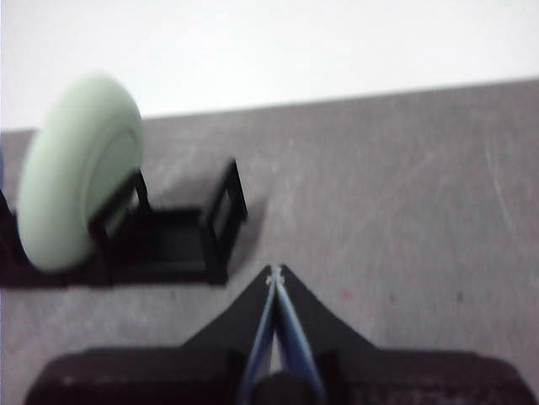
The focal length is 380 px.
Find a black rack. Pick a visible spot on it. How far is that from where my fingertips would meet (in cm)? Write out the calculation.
Where the fingertips would meet: pixel (275, 274), depth ≈ 13.4 cm
Black rack: pixel (178, 245), depth ≈ 41.5 cm
Ahead = object depth − fingertip depth = 41.5 − 13.4 = 28.1 cm
Right of the fingertips ≈ -10.6 cm
Down from the fingertips ≈ 2.2 cm
Distance = √(ahead² + right² + down²) = √(28.1² + (-10.6)² + 2.2²) = 30.1 cm
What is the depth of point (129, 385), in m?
0.05
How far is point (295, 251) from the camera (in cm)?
38.5
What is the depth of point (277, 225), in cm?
42.7
